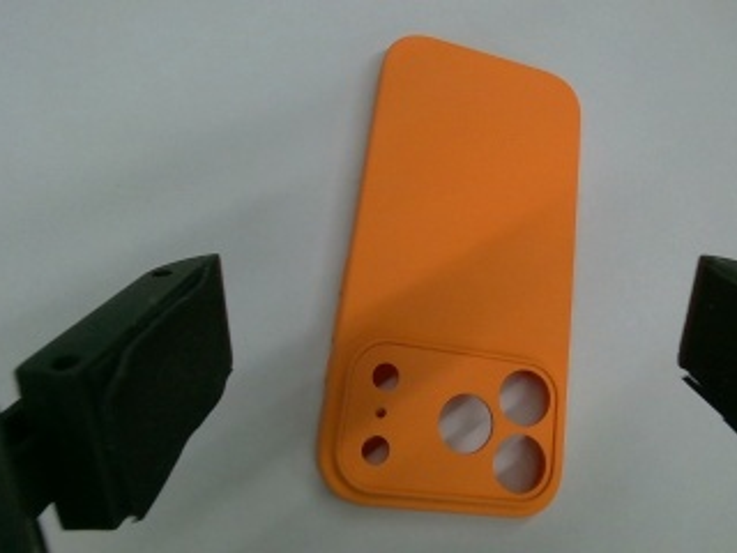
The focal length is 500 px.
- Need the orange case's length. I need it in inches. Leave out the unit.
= 6
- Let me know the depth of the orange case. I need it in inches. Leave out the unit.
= 6
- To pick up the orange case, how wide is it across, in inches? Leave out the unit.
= 3
